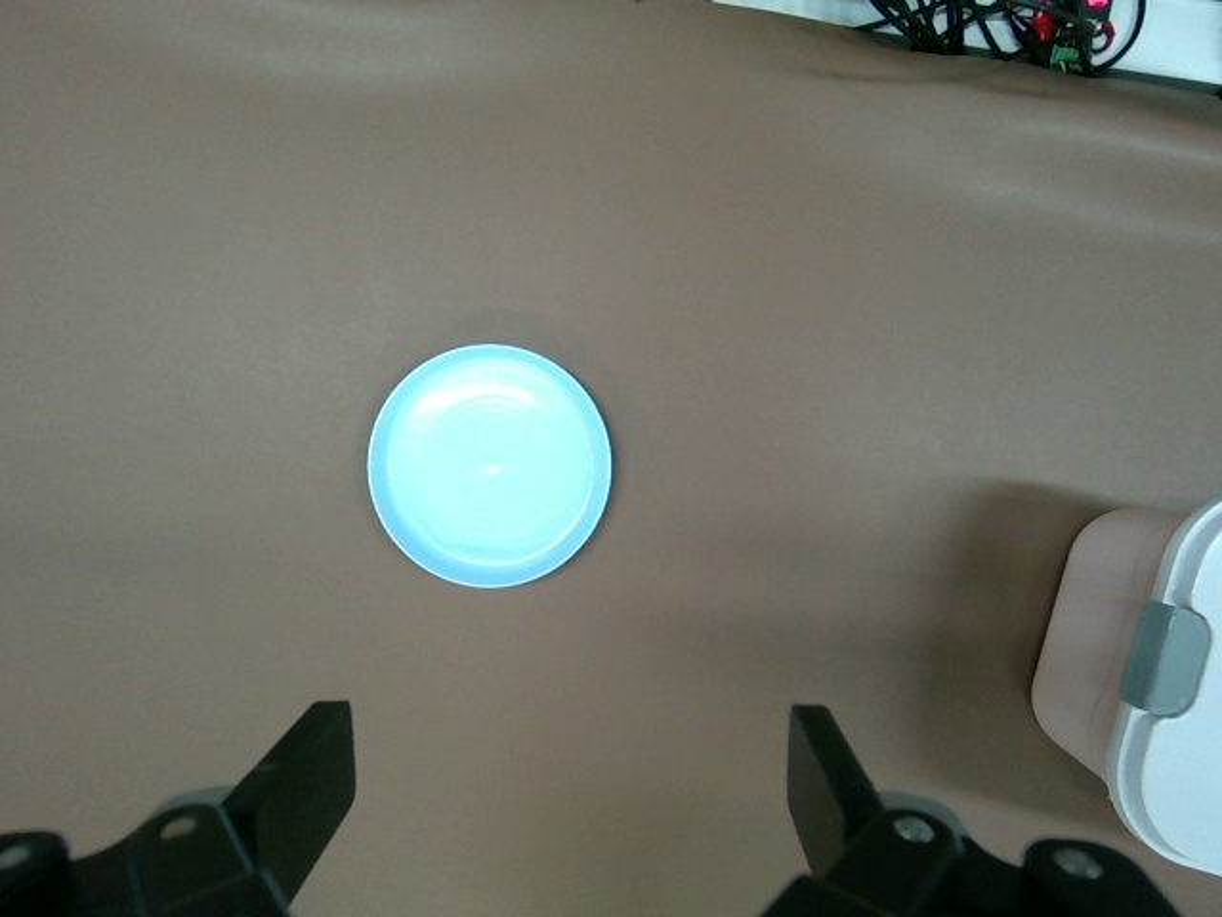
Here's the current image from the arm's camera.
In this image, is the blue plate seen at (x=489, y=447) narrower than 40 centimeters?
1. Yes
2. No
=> 1.
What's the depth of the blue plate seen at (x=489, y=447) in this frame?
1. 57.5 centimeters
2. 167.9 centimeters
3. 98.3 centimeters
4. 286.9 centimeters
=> 1.
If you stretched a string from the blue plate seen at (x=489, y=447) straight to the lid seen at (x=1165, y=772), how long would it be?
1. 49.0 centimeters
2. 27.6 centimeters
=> 1.
